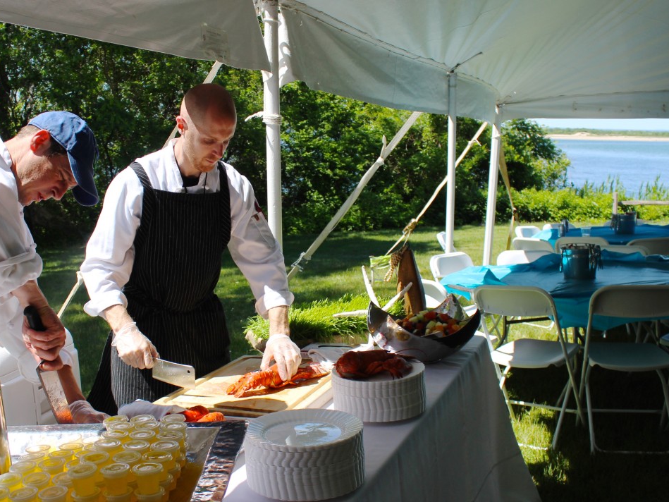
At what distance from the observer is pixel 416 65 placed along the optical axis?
15.3 feet

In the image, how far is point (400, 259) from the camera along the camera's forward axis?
244cm

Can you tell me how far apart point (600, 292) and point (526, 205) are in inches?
503

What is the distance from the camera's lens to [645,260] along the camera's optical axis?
4.03m

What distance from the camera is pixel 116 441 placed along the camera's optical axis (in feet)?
3.57

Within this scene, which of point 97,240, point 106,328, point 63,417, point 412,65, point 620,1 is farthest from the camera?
point 106,328

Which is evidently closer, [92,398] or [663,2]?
[92,398]

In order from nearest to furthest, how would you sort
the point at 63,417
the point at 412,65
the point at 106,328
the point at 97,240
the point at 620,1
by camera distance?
1. the point at 63,417
2. the point at 97,240
3. the point at 620,1
4. the point at 412,65
5. the point at 106,328

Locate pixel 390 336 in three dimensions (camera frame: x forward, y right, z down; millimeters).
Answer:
(1946, 176, 271)

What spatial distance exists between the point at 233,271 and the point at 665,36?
713 centimetres

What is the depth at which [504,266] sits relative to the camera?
4110 millimetres

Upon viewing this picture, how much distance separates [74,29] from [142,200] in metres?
0.56

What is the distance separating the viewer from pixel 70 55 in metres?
9.97

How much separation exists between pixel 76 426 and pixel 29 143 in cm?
70

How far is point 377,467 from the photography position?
1270mm

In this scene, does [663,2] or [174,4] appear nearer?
[174,4]

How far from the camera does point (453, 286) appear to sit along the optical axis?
3.56m

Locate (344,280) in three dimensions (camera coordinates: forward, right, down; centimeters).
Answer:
(880, 14, 42)

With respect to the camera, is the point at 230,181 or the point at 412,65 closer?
the point at 230,181

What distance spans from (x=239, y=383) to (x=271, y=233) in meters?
0.71

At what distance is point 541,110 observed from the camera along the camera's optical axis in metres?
6.85

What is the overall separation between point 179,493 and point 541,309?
98.2 inches

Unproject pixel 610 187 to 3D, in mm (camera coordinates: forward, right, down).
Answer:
(16853, 7523, -1722)
